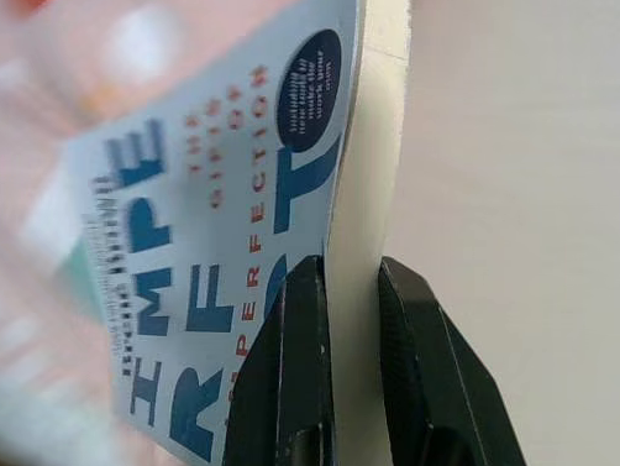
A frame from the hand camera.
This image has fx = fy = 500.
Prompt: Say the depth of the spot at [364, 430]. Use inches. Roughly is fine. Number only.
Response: 4

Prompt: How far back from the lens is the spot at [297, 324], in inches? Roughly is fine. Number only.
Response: 3

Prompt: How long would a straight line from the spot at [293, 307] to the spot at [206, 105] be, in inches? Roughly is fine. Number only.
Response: 4

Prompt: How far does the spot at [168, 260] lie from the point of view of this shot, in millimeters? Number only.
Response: 176

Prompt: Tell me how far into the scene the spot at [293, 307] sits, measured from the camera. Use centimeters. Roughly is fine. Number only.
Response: 8

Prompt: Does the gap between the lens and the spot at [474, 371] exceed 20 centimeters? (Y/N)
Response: N

